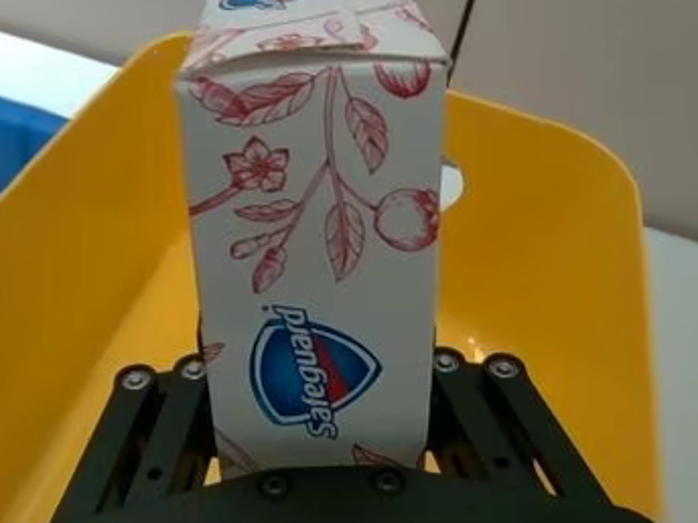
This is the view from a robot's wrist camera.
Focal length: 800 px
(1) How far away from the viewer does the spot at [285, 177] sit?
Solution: 107 millimeters
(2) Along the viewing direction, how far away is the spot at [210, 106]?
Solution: 102 millimeters
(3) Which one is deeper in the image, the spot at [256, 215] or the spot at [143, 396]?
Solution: The spot at [143, 396]
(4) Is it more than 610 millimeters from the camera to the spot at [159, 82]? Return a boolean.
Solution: False
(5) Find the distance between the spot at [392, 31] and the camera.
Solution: 109 millimeters
